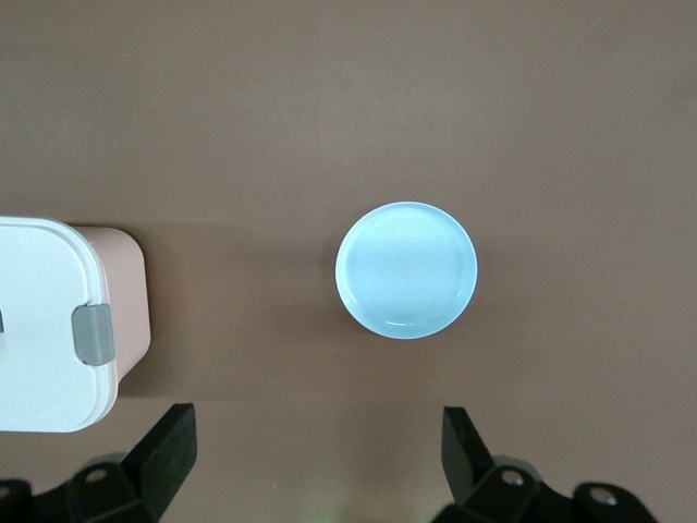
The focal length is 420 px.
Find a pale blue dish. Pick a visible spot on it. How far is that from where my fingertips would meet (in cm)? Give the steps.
Where the fingertips would meet: pixel (323, 416), depth ≈ 16.4 cm
Pale blue dish: pixel (405, 258), depth ≈ 56.3 cm
Ahead = object depth − fingertip depth = 56.3 − 16.4 = 39.9 cm
Right of the fingertips ≈ 8.3 cm
Down from the fingertips ≈ -6.6 cm
Distance = √(ahead² + right² + down²) = √(39.9² + 8.3² + (-6.6)²) = 41.3 cm
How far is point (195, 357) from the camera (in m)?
0.606
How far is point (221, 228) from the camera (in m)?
0.567
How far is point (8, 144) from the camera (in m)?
0.556
